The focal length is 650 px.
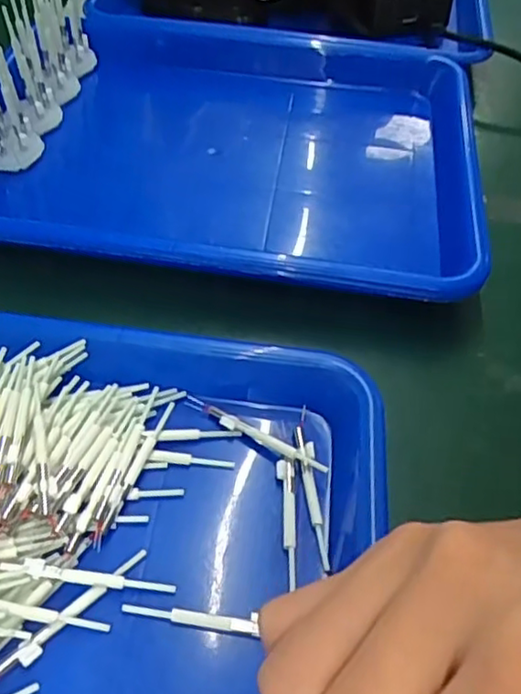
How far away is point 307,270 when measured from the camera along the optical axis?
1.131 ft

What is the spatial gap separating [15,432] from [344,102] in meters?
0.36

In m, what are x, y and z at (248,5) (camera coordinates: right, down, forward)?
(-0.011, -0.291, 0.549)

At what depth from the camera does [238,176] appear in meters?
0.42

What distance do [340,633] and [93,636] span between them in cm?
12.3

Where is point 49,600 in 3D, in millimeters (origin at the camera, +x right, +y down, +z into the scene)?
(-81, 98, 248)

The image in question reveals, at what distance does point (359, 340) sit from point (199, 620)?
0.591ft

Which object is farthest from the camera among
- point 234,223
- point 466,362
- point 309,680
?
point 234,223

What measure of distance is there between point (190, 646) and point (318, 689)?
0.333 ft

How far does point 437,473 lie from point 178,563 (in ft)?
0.42

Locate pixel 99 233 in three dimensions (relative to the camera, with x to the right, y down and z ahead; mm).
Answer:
(-88, -62, 348)

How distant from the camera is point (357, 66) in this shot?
49.1 centimetres

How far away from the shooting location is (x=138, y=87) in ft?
1.64

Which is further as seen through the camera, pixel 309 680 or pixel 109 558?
pixel 109 558

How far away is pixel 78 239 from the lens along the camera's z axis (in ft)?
1.15

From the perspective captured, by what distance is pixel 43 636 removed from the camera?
0.24m

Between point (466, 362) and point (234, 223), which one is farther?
point (234, 223)

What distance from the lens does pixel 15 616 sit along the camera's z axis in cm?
24.0

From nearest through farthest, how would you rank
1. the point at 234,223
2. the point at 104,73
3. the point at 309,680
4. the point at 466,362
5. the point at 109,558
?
1. the point at 309,680
2. the point at 109,558
3. the point at 466,362
4. the point at 234,223
5. the point at 104,73

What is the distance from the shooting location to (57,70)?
17.60 inches

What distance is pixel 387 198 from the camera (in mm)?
422

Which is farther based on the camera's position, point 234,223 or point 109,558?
point 234,223

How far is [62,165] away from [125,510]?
0.832ft
